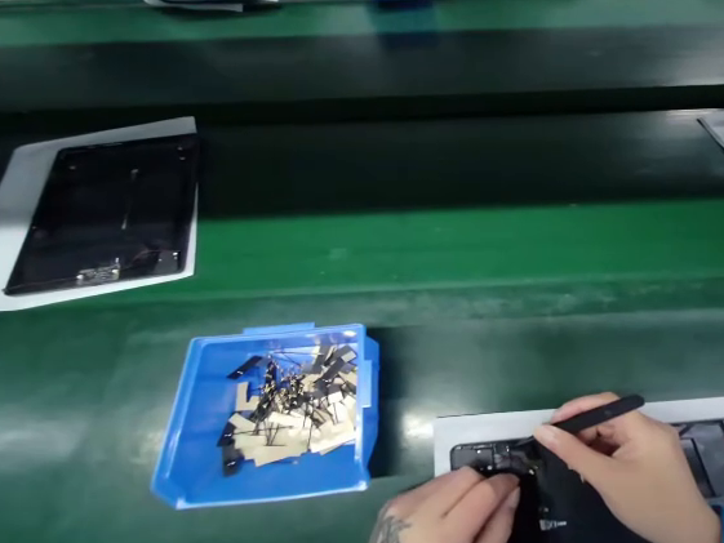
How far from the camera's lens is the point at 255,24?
0.714 metres

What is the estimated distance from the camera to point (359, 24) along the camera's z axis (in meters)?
0.680

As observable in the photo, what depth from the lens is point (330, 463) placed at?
331 mm

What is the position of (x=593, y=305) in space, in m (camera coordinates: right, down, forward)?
(0.202, 0.042, 0.326)

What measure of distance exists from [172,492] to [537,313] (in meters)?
0.293

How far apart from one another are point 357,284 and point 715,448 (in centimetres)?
34.1

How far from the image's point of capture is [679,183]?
1.286 feet

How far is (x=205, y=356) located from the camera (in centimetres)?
35.6

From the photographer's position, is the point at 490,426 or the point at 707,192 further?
the point at 707,192

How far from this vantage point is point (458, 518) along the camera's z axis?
0.243 m

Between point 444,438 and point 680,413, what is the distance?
183mm

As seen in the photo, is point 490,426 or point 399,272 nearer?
point 490,426

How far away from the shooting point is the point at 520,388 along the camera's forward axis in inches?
12.73

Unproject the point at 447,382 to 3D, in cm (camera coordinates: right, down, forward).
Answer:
(7.2, 12.2, 34.4)

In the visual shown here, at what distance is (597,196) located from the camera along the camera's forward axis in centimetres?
41.0

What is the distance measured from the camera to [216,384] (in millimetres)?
362

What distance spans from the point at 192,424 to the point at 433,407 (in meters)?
0.166

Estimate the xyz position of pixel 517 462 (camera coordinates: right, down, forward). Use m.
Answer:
(0.112, 0.185, 0.292)

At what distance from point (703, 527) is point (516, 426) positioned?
13.0cm

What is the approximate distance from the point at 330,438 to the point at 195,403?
9.8 cm
